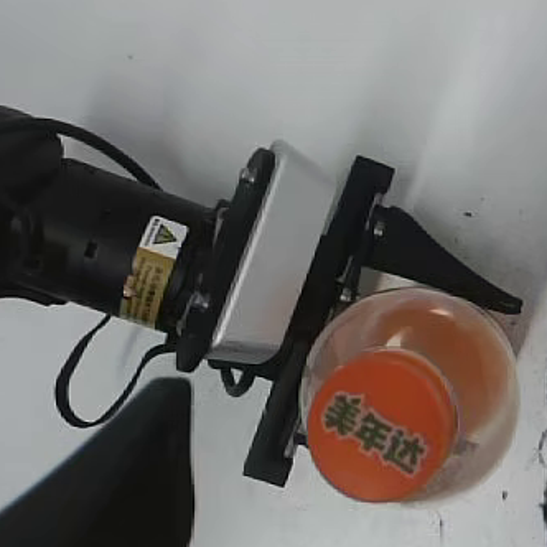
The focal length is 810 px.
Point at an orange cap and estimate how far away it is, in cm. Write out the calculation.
Pixel: (383, 422)
Edge pixels: (327, 479), (436, 371)
Size in the image = sqrt((436 - 327)^2 + (479 - 371)^2) = 153 px
True size: about 3.2 cm
Depth = focal length * true size / size in the image = 810 * 3.2 / 153 = 16.9 cm
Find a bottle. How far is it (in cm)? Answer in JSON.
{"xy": [409, 383], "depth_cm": 17.0}
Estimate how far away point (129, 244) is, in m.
0.314
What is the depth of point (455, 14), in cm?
40.3
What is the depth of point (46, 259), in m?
0.312
